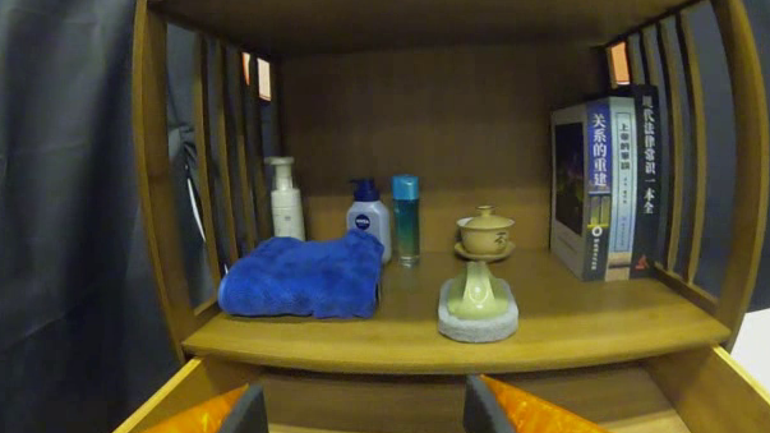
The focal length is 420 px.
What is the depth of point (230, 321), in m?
0.421
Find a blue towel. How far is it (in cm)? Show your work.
Location: (298, 279)
Endpoints: (227, 273), (379, 273)
Size in the image = 379 - 227 = 152 px
Physical size ≈ 15.8 cm
Distance from the camera = focal length × physical size / size in the image = 420 × 15.8 / 152 = 43.7 cm
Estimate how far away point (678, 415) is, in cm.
31.4
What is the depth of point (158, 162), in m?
0.348
